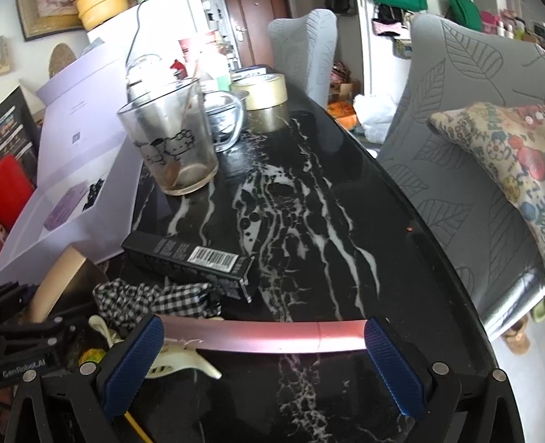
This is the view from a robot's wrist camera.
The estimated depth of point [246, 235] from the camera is 0.192 metres.
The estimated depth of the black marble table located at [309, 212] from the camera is 0.200 metres.
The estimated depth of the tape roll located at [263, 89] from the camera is 0.385 metres.
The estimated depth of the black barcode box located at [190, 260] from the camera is 0.149 metres.
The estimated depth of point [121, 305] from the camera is 0.129 metres.
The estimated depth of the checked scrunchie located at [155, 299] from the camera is 0.133 metres.
